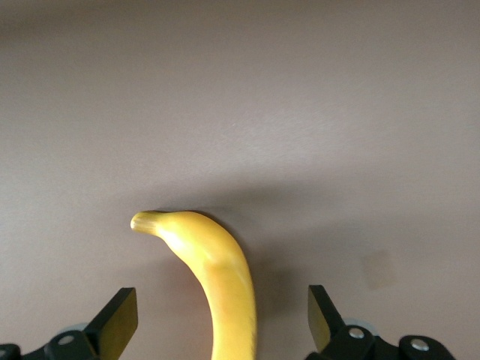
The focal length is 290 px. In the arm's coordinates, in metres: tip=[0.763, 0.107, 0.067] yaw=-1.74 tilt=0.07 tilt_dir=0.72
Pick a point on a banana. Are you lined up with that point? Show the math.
Banana: at (222, 281)
Going straight down, the gripper lands at: (232, 265)
Error right in the image ≈ -0.006 m
Error up in the image ≈ -0.010 m
Image right, in the arm's axes = (cos(yaw), sin(yaw)) = (cos(-1.74), sin(-1.74)) = (-0.168, -0.986)
Image up, in the arm's axes = (-sin(yaw), cos(yaw)) = (0.986, -0.168)
Move = error right * image right + error up * image up = -0.006 * (-0.168, -0.986) + (-0.010) * (0.986, -0.168) = (-0.009, 0.008) m
Goal = tip + move = (0.763, 0.107) + (-0.009, 0.008) = (0.754, 0.115) m
Distance to move = sqrt((-0.009)^2 + 0.008^2) = 0.012 m
Lined up (within 0.02 m)? 0.012 < 0.02, so yes
